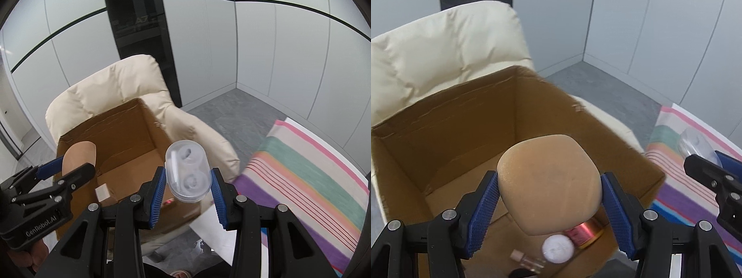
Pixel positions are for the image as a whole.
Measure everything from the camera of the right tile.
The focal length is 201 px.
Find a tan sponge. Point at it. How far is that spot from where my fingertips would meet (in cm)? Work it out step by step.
Where the fingertips would meet: at (547, 175), depth ~ 13.1 cm
Tan sponge: at (548, 184), depth ~ 10.6 cm
Forward = object depth - fingertip depth = 10.6 - 13.1 = -2.5 cm
Right of the fingertips ~ 0.0 cm
Down from the fingertips ~ -0.2 cm
Distance = sqrt(forward**2 + right**2 + down**2) = sqrt((-2.5)**2 + 0.0**2 + (-0.2)**2) = 2.5 cm
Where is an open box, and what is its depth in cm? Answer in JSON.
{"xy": [445, 128], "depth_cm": 32.0}
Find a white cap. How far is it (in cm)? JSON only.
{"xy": [558, 249], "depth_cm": 30.3}
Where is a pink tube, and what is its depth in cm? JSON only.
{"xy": [584, 233], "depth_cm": 31.2}
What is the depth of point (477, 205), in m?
0.080
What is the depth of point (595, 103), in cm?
130.4
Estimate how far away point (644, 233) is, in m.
0.065
